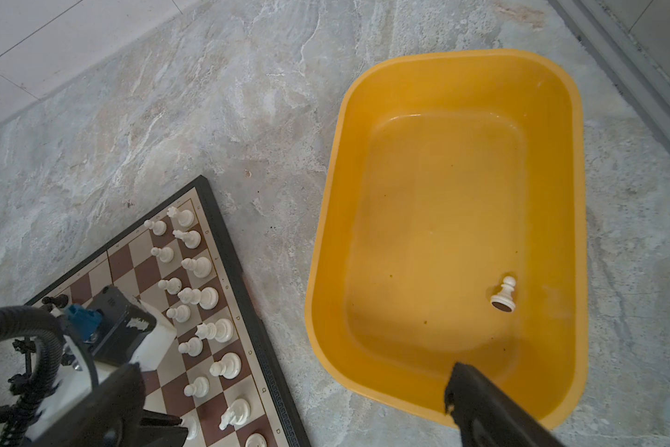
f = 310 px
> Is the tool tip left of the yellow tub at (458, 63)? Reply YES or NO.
YES
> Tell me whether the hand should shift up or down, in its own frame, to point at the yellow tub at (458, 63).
It's up.
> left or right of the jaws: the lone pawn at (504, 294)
Right, as far as I can tell.
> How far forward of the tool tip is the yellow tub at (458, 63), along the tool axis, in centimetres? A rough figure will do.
21 cm forward.
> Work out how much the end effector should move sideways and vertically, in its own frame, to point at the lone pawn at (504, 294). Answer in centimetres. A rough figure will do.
Move the gripper 17 cm right and 8 cm down.
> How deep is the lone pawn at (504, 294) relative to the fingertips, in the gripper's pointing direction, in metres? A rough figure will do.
Estimated 0.12 m.
